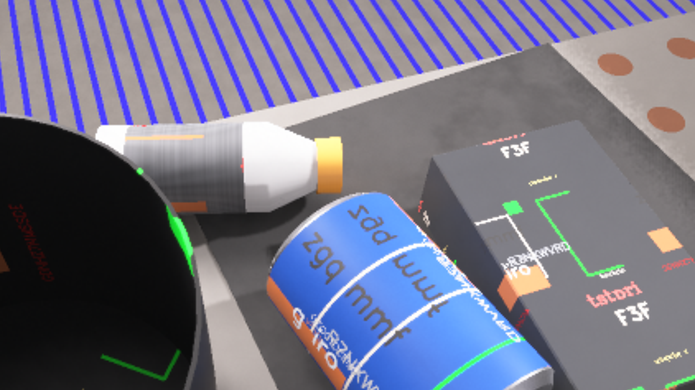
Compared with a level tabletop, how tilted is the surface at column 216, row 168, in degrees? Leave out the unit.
42
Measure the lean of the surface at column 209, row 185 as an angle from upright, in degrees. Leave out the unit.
28
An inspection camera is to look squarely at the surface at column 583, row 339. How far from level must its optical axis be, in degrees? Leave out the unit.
90
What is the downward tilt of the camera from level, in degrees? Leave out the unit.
50
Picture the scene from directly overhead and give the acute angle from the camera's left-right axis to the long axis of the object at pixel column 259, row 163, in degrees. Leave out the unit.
5
